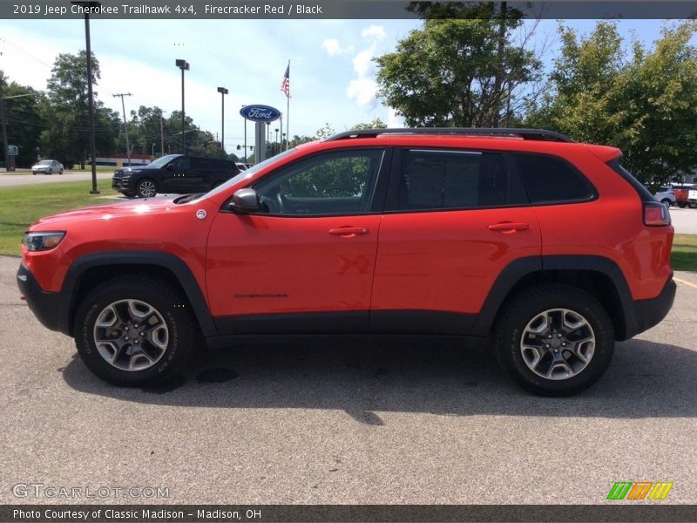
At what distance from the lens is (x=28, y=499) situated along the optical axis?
2539 millimetres

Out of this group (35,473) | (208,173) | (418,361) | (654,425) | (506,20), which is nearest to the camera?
(35,473)

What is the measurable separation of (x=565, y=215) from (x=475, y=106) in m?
7.52

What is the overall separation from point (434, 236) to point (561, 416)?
1.47m

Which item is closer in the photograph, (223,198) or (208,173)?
(223,198)

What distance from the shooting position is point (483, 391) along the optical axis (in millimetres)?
3920

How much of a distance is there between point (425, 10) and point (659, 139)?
4.75 metres

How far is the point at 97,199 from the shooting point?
19.2m

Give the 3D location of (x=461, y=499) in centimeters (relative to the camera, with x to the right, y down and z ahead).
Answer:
(55, 117, 261)

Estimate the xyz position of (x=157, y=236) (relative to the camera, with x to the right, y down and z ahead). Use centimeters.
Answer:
(-132, -17, 367)

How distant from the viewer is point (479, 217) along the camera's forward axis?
12.2ft

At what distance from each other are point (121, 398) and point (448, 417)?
2.24m

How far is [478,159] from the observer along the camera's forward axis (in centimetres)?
385

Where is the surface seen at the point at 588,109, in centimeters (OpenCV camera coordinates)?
(409, -259, 905)

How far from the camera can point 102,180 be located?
36719mm

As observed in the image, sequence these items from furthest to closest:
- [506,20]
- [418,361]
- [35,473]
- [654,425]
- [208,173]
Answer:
[208,173], [506,20], [418,361], [654,425], [35,473]

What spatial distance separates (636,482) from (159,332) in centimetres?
312

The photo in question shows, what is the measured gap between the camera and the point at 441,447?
122 inches

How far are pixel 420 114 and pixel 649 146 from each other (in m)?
4.14

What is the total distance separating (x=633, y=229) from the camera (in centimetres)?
371

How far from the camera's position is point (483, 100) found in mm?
10547

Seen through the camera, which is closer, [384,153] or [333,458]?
[333,458]
